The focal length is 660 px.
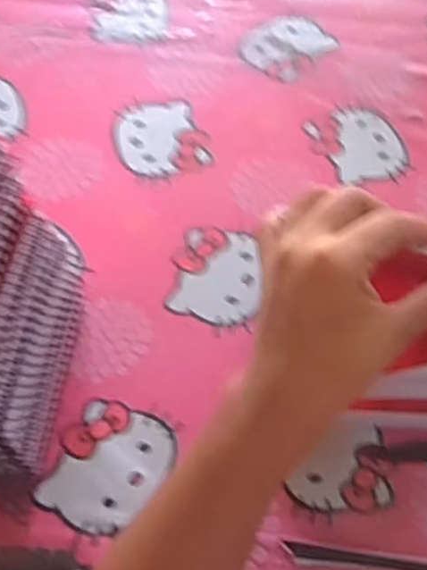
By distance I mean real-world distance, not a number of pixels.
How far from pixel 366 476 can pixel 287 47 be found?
1.282 feet

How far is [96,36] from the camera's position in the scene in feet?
2.05

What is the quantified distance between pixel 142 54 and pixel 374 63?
210mm

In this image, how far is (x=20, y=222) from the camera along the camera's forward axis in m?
0.37

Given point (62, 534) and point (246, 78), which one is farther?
point (246, 78)

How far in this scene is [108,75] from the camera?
60.0 cm

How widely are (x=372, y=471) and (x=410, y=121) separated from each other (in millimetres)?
301

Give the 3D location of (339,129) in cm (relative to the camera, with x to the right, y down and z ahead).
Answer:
(10.7, -13.3, 54.8)

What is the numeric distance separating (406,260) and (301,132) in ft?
0.82

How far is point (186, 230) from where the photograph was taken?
1.671ft

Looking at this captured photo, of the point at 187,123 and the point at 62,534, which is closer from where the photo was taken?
the point at 62,534

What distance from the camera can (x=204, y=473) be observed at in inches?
12.20

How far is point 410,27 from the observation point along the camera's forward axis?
1.979 ft

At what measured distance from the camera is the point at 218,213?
0.51 meters

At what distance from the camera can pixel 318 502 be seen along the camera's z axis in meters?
0.40

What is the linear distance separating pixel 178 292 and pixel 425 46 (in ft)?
1.10

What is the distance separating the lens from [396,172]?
52.1 cm

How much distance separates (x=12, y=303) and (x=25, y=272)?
22 millimetres

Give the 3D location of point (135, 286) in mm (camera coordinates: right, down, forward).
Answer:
(-54, 1, 489)

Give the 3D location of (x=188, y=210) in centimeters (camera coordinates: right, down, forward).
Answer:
(-1.8, -5.8, 51.8)
